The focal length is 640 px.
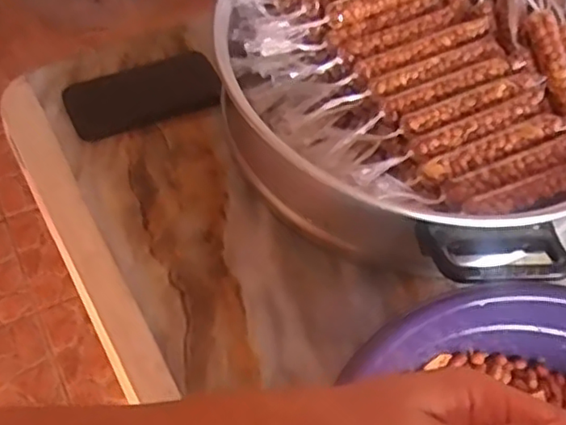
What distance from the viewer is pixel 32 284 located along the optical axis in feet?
4.752

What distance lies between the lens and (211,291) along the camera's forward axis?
1.800 feet

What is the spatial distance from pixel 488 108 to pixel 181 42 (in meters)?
0.351

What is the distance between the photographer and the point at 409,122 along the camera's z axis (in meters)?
0.552

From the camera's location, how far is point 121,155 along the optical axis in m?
0.616

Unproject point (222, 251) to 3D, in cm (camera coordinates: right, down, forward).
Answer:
(-5.6, 3.5, 57.3)

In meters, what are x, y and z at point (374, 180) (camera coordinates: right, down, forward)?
(0.069, -0.025, 0.498)

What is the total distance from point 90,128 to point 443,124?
1.102 ft

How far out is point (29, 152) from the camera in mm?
609

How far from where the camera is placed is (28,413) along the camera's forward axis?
13.49 inches

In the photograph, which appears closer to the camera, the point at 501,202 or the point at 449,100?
the point at 501,202

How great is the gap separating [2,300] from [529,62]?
4.124 feet

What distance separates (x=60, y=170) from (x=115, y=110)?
8.4 centimetres

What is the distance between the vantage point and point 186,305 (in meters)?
0.534

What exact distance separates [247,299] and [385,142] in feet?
0.607

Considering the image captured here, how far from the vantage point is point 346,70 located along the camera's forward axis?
595 millimetres

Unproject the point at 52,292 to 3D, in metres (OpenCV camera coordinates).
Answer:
(-0.541, 0.186, 1.452)

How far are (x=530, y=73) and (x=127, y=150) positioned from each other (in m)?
0.385

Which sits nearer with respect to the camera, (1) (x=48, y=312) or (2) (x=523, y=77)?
(2) (x=523, y=77)

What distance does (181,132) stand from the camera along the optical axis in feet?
2.126

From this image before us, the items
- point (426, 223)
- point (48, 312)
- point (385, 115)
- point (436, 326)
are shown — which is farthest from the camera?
point (48, 312)

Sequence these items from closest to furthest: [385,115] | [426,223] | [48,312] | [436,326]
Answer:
[436,326] → [426,223] → [385,115] → [48,312]
